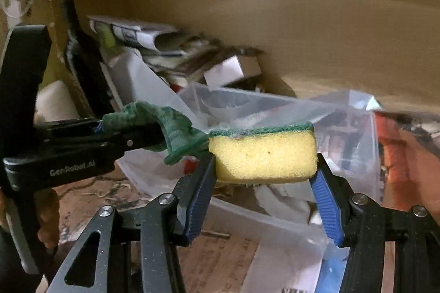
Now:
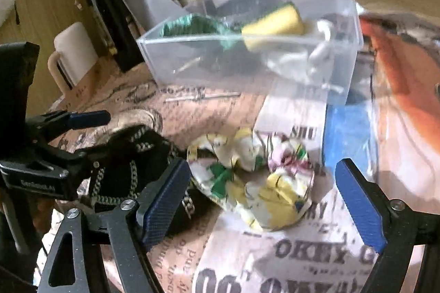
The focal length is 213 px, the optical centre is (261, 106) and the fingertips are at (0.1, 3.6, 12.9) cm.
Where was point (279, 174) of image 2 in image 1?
out of view
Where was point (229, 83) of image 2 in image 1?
[219, 216]
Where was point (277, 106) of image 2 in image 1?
[269, 260]
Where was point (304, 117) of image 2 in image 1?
[296, 277]
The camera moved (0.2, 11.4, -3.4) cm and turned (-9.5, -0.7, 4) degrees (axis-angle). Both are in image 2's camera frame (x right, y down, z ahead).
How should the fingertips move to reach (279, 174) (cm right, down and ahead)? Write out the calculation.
Match in image 1: out of view, so can't triangulate
Depth by eye: about 13.5 cm
Right of the camera: about 1.2 cm
Down from the camera: about 4.5 cm
From the fingertips = (right, down, depth) - fingertips = (1.2, 4.5, 13.5) - (0.1, 3.6, 12.9) = (1.1, 0.9, 0.6) cm
Would the fingertips close on that exact spot? yes
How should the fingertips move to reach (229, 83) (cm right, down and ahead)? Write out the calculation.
Match in image 1: (219, 216)
Lens distortion: too large to triangulate
Depth by eye: about 23.6 cm
Right of the camera = (x - centre x) * depth / focal length = (229 - 261) * 23.6 / 213 = -3.5 cm
Down from the camera = (y - centre y) * depth / focal length = (83 - 106) * 23.6 / 213 = -2.5 cm
From the fingertips = (right, down, depth) - fingertips = (-3.5, -2.5, 23.6) - (0.1, 3.6, 12.9) = (-3.6, -6.1, 10.7) cm
Would the fingertips close on that exact spot? no
